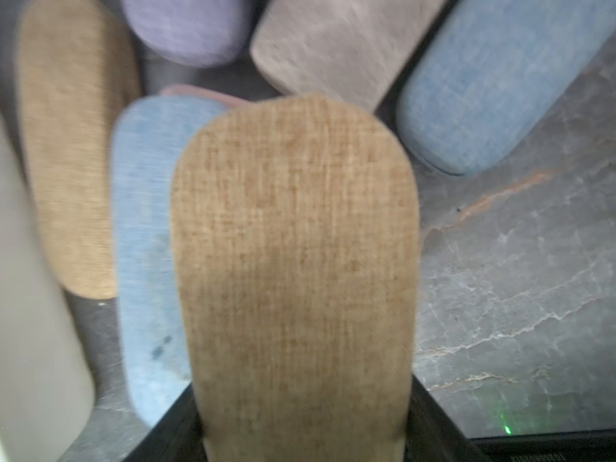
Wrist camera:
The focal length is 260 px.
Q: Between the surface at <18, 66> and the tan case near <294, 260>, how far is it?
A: The actual distance between the tan case near <294, 260> and the surface at <18, 66> is close to 0.194 meters.
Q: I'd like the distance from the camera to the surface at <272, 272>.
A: The surface at <272, 272> is at a depth of 0.061 meters.
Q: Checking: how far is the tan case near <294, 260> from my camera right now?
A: The estimated depth of the tan case near <294, 260> from the camera is 0.061 meters.
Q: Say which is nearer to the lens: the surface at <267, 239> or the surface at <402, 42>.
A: Between the surface at <267, 239> and the surface at <402, 42>, the one closer to the camera is the surface at <267, 239>.
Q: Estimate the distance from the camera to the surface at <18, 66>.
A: The depth of the surface at <18, 66> is 0.138 meters.
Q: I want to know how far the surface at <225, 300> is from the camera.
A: The surface at <225, 300> has a depth from the camera of 0.063 meters.
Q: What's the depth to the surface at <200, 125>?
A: As far as I can tell, the surface at <200, 125> is 0.109 meters from the camera.
